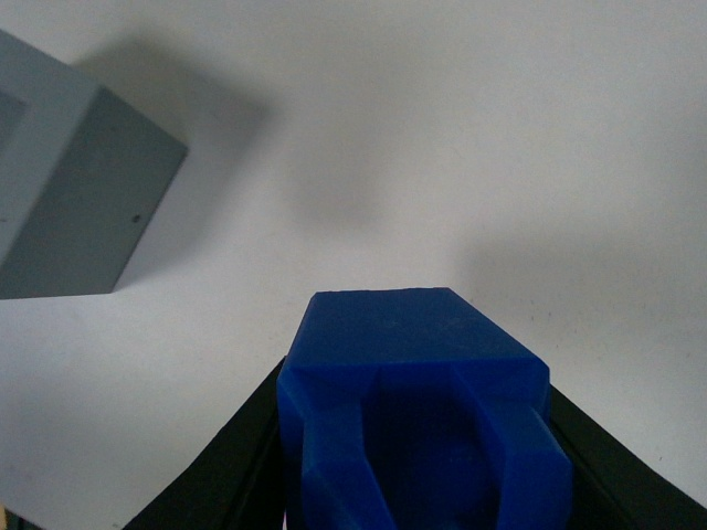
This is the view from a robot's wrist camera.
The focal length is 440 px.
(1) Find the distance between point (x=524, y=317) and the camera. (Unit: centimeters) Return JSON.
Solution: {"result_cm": 24.3}
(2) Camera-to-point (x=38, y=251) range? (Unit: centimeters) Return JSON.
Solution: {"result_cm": 17.7}
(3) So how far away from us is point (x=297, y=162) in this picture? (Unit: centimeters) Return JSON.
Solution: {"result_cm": 25.2}
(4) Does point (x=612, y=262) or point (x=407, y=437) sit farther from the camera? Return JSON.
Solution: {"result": "point (x=612, y=262)"}
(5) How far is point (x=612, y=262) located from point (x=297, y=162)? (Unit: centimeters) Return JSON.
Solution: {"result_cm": 18.5}
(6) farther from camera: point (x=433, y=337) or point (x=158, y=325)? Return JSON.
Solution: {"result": "point (x=158, y=325)"}
